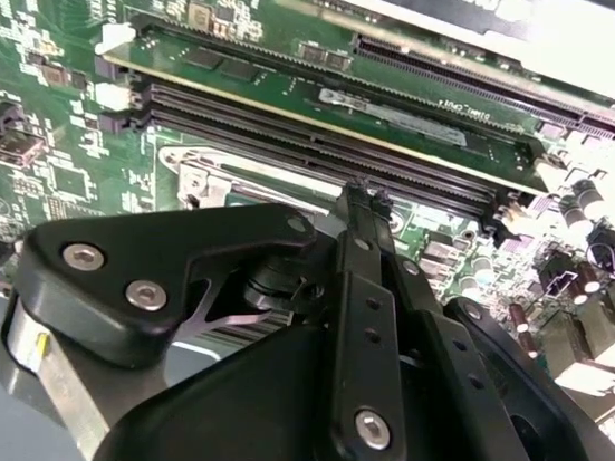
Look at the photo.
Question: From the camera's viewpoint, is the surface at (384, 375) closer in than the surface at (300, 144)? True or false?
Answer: true

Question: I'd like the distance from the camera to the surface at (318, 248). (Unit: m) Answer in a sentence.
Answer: From the viewpoint of this photo, the surface at (318, 248) is 0.116 meters away.

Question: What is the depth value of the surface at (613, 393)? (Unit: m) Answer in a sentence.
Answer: Relative to the camera, the surface at (613, 393) sits at a depth of 0.184 meters.

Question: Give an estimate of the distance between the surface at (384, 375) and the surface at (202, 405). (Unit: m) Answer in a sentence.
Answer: Between the surface at (384, 375) and the surface at (202, 405), the distance is 0.029 meters.

